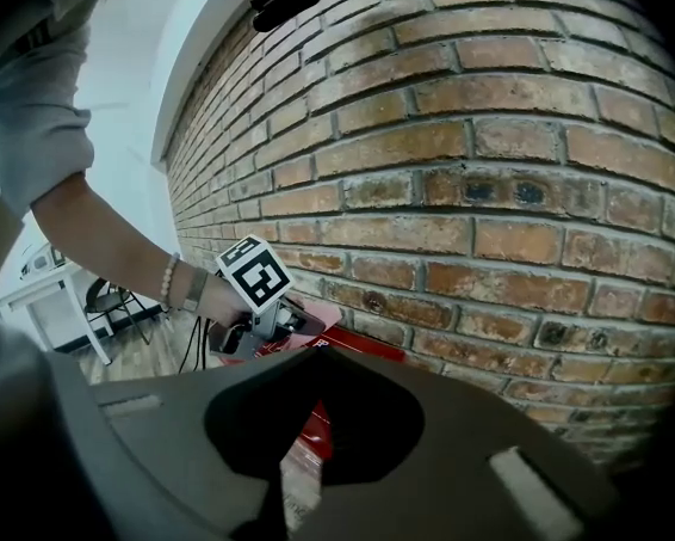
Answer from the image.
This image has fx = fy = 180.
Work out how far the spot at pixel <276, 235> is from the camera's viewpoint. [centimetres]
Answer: 41 centimetres.
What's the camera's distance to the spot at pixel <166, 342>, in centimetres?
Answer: 99 centimetres.
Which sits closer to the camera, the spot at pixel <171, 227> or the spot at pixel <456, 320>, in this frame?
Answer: The spot at pixel <456, 320>.
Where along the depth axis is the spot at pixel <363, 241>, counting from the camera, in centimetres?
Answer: 29 centimetres.
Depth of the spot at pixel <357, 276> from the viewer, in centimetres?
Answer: 32 centimetres.
